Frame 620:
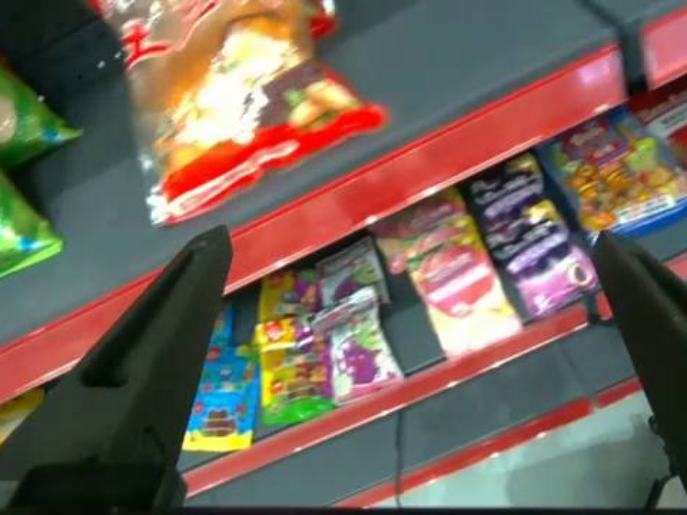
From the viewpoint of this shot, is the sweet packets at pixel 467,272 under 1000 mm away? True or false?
true

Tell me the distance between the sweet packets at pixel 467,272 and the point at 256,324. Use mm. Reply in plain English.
The Euclidean distance from the sweet packets at pixel 467,272 to the point at 256,324 measures 357 mm.

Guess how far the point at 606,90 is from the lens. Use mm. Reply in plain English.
From where the picture was taken, the point at 606,90 is about 298 mm away.

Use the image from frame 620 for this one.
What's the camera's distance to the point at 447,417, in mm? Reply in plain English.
The scene depth at the point at 447,417 is 987 mm.

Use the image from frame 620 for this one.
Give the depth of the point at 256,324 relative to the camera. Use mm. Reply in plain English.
The depth of the point at 256,324 is 796 mm.

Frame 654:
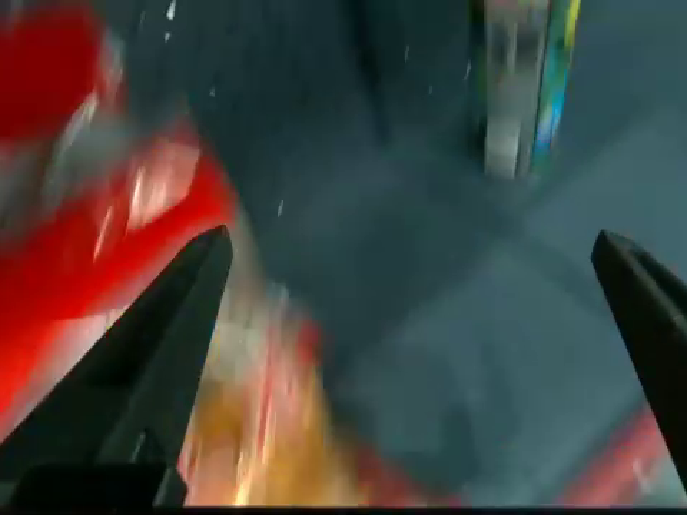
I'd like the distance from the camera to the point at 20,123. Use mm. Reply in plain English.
The distance from the camera to the point at 20,123 comes out to 259 mm.

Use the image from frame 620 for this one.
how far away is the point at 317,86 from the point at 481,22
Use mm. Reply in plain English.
The straight-line distance between the point at 481,22 and the point at 317,86 is 139 mm.

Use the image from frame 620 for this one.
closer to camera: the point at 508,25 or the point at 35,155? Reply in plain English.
In the comparison between the point at 508,25 and the point at 35,155, the closer to the camera is the point at 508,25.

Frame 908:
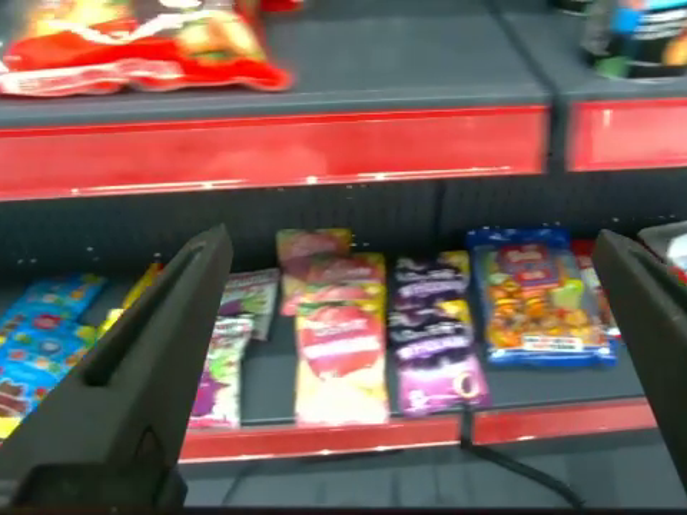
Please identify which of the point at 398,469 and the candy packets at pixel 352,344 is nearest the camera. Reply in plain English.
Of the point at 398,469 and the candy packets at pixel 352,344, the camera is closer to the candy packets at pixel 352,344.

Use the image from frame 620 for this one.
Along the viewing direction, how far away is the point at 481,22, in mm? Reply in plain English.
The z-distance from the camera to the point at 481,22 is 347 mm.

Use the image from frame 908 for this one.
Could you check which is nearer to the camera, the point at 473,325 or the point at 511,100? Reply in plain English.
Of the point at 473,325 and the point at 511,100, the camera is closer to the point at 511,100.

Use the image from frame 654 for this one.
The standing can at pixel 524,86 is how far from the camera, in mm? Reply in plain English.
Measured from the camera, the standing can at pixel 524,86 is 312 mm away.

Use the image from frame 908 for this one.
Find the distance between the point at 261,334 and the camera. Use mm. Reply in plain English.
The point at 261,334 is at a depth of 655 mm.

